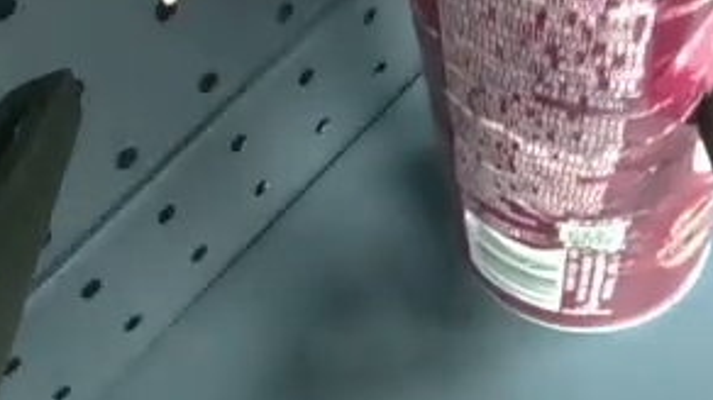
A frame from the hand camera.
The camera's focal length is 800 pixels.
Not the pixel distance, the real one: how far is point <560, 259> from point <152, 86> (mm)? Roughly is fine. Tell me briefly.
Answer: Straight-line distance, point <560, 259> to point <152, 86>: 90 millimetres.
what is the distance from camera to point <57, 367> minus the distance to point <152, 86>
[mm] Roughly is fine. Answer in a sentence.
Answer: Compared with point <152, 86>, point <57, 367> is farther from the lens by 29 millimetres.
How far is point <32, 42> from where the picture was taken (mm)? Roughly is fine. Answer in a sentence.
Answer: From where the picture was taken, point <32, 42> is about 136 millimetres away.
Which has the larger distance to the camera, point <325, 208> or point <133, 115>? Answer in a sentence.
Answer: Comparing point <133, 115> and point <325, 208>, the more distant object is point <325, 208>.
Give me the range from the camera to point <103, 3>. [mm] Roughly is fine. Answer in a sentence.
Answer: In camera coordinates, point <103, 3> has a depth of 143 millimetres.
What is the depth value of point <560, 259> (mm)? Roughly is fine. Answer in a sentence.
Answer: Relative to the camera, point <560, 259> sits at a depth of 159 millimetres.
